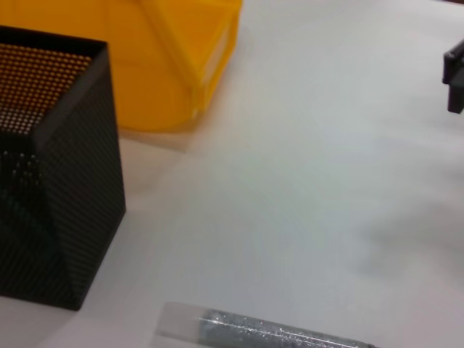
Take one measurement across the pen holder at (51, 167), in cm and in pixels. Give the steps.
Actual size: about 12.8 cm
Edge pixels: (62, 35), (62, 307)
Size in the image = 307 - 35 = 272 px
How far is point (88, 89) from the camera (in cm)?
18.1
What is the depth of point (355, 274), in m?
0.25
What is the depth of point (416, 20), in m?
0.53
